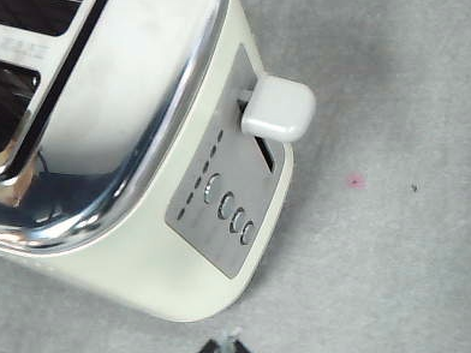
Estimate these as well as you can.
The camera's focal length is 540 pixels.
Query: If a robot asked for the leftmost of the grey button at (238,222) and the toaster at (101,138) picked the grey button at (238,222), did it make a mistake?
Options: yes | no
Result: yes
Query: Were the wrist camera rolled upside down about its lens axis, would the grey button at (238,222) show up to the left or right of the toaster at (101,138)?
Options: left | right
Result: left
